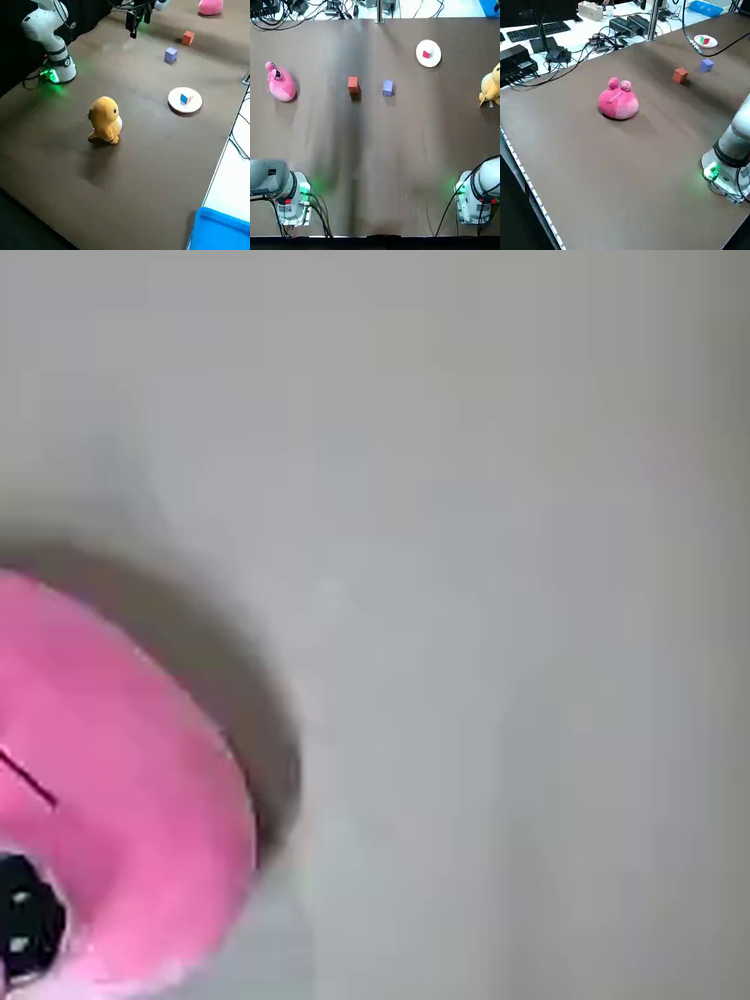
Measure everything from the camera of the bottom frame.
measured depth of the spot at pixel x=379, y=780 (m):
0.605
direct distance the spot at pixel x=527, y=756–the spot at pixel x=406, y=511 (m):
0.121
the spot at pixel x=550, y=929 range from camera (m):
0.605
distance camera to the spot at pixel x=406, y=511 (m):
0.585
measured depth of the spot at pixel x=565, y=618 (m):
0.583
